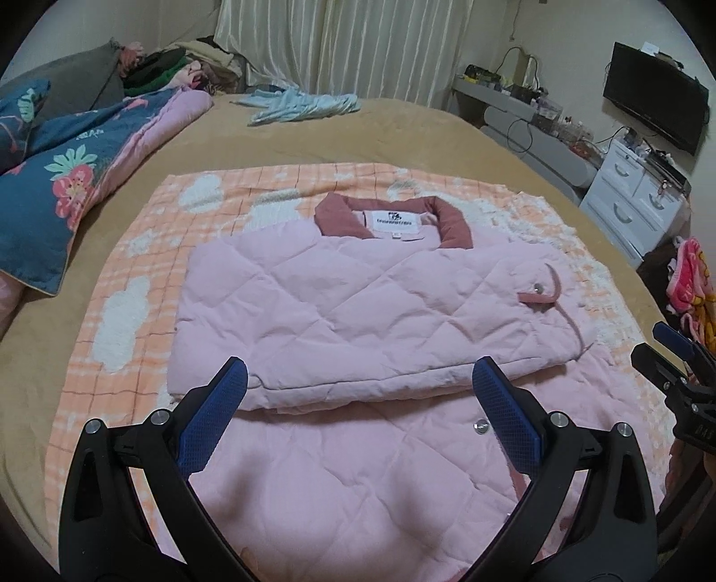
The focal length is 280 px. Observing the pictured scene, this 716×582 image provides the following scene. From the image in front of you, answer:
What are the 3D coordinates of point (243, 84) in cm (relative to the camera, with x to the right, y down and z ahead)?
(-97.4, -171.3, 174.8)

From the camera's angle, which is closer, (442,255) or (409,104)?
(442,255)

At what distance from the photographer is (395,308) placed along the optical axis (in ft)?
0.76

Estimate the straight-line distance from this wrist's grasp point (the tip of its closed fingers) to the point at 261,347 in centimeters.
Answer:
10.0

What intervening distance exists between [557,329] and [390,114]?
1.14 m

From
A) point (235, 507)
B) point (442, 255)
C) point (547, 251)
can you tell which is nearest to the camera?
point (235, 507)

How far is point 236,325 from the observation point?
0.688 ft

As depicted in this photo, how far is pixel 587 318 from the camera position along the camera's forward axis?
29.6 cm

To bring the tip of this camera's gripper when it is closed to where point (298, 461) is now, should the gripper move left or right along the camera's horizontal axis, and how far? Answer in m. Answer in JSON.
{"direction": "left", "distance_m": 0.044}

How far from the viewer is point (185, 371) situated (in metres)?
0.18

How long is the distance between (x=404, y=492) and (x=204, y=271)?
26.4 centimetres

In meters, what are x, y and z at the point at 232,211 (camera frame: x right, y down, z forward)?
(-0.210, -0.125, 0.421)

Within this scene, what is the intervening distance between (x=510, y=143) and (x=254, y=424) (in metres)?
2.19

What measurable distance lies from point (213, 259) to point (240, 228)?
157 millimetres

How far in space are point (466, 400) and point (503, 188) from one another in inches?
23.22

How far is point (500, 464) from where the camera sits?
179 millimetres

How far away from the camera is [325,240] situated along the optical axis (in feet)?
0.94

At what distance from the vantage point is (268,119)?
0.78m

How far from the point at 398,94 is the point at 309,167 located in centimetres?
232.6

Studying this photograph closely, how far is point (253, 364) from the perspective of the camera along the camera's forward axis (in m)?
0.19

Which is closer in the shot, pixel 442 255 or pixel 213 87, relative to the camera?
pixel 442 255

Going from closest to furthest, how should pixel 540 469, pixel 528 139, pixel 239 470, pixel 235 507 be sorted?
1. pixel 540 469
2. pixel 235 507
3. pixel 239 470
4. pixel 528 139

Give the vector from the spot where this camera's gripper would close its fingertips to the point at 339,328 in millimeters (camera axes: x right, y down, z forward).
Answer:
(-14, -1, 85)

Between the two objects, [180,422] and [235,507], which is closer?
[180,422]

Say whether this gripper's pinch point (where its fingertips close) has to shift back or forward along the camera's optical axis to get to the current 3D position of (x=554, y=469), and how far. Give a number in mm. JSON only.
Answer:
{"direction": "back", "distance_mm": 87}

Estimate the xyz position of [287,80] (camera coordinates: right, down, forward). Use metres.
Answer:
(-0.607, -1.783, 1.865)

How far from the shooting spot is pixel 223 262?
253 mm
